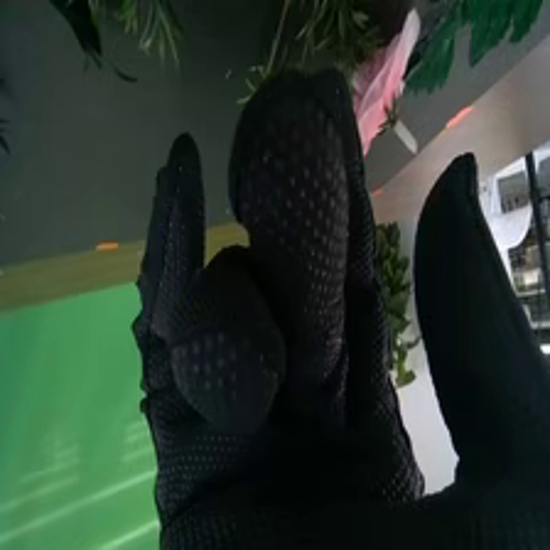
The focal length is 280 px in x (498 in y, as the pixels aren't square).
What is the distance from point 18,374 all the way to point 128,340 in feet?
1.221

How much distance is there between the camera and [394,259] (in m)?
2.828

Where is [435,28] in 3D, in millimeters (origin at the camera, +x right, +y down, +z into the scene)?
(81, -70, 140)

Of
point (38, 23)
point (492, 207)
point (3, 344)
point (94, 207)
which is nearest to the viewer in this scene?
point (38, 23)

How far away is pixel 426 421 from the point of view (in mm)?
2876

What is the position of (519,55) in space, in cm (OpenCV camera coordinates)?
(16.8, -8.5, 19.1)

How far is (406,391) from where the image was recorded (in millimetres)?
2827

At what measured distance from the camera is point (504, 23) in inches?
5.13

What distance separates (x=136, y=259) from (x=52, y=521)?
111.9 cm

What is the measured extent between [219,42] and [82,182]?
117 mm

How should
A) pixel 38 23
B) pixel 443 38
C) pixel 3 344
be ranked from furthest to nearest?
pixel 3 344 > pixel 443 38 > pixel 38 23

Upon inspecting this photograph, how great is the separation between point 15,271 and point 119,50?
0.218 m

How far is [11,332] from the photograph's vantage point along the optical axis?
1.018 m

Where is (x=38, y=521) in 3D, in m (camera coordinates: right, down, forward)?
(-0.880, 0.513, 1.012)

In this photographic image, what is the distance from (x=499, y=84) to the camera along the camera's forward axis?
8.58 inches

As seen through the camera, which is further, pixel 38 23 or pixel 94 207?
pixel 94 207

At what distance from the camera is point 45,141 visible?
0.144 metres

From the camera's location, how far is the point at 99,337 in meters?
1.093

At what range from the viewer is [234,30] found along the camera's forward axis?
0.404 feet

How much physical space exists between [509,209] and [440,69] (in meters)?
2.799

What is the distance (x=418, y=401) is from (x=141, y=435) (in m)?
2.692

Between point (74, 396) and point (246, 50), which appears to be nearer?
point (246, 50)

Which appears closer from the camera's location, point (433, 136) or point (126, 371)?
point (433, 136)
